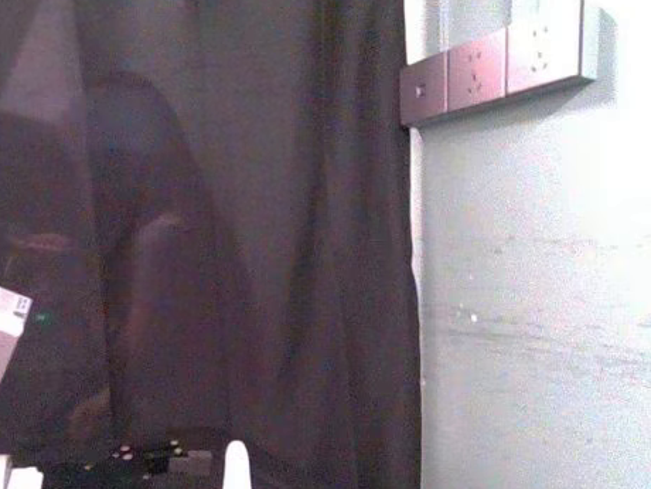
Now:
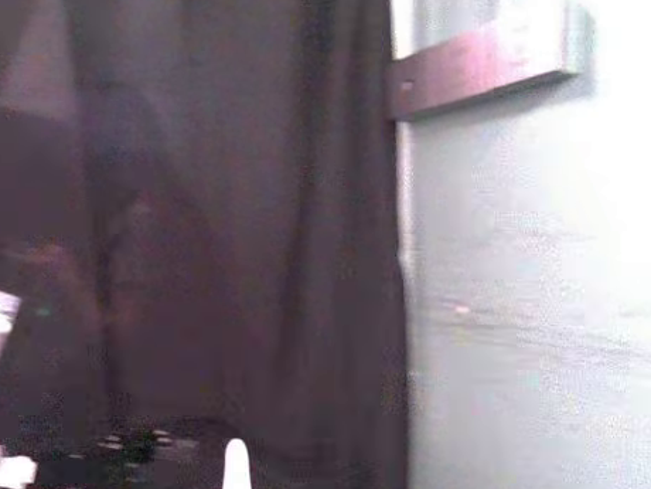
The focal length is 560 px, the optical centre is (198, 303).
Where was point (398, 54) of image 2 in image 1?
[409, 60]
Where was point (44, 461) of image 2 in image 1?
[53, 472]
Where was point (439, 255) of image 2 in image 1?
[449, 263]
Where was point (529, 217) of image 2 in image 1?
[544, 224]
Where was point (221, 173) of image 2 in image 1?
[228, 177]
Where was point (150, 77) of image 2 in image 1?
[158, 79]
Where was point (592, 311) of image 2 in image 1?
[609, 320]
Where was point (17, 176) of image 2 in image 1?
[21, 178]
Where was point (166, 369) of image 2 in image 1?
[170, 376]
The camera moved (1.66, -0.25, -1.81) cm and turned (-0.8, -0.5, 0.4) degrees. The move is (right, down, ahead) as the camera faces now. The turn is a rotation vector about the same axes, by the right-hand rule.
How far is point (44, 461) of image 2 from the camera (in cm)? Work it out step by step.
Match in image 1: (53, 472)
Lens distortion: small
Without the rotation = (53, 472) rotated by (0.8, 0.5, -0.4) degrees = (60, 464)
Disparity in x = 60 − 44 = 16 px
Pixels from centre = 60 − 198 = -138 px
Depth = (focal length × move right − pixels from centre × move ahead) / disparity = (560 × 1.66 − (-138) × (-1.81)) / 16 = (929.6 − 249.78) / 16 = 679.82 / 16 = 42.5 cm
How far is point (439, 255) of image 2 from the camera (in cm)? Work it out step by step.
Match in image 1: (449, 263)
Lens distortion: small
Without the rotation = (449, 263) rotated by (0.8, 0.5, -0.4) degrees = (455, 253)
Disparity in x = 455 − 439 = 16 px
Pixels from centre = 455 − 198 = 257 px
Depth = (focal length × move right − pixels from centre × move ahead) / disparity = (560 × 1.66 − 257 × (-1.81)) / 16 = (929.6 − (-465.17)) / 16 = 1394.77 / 16 = 87.2 cm
